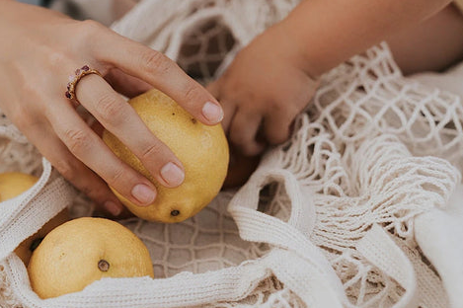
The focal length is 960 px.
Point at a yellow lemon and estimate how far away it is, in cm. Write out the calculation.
Pixel: (187, 149)
Endpoints: (158, 90), (192, 215)
Apparent size = √((192 − 158)² + (215 − 90)²) = 130 px
Real size ≈ 7.3 cm
Depth = focal length × real size ÷ apparent size = 960 × 7.3 ÷ 130 = 53.9 cm
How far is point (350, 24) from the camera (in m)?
0.58
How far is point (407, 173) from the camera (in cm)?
53.0
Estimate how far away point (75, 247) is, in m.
0.51
